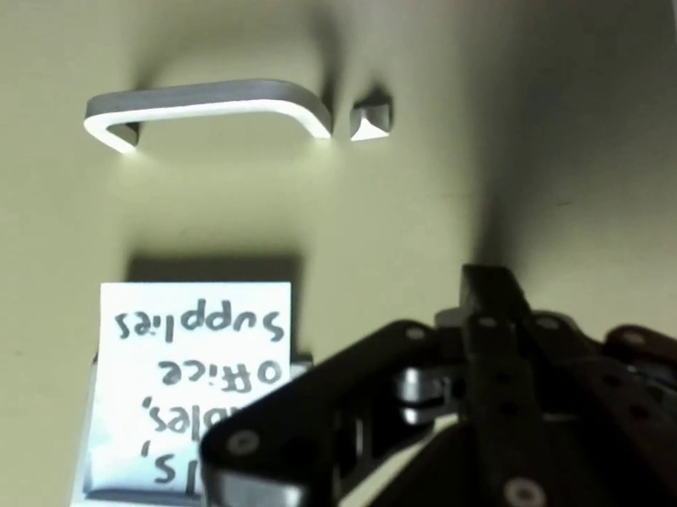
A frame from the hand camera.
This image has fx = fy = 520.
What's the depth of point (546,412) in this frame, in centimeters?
10.1 cm

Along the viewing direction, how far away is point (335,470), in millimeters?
91 mm

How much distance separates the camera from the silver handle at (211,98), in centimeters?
21.6 cm

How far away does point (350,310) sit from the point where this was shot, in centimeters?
21.8 cm

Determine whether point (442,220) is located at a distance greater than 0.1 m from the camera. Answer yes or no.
Yes

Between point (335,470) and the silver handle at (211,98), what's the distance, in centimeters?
16.8 cm

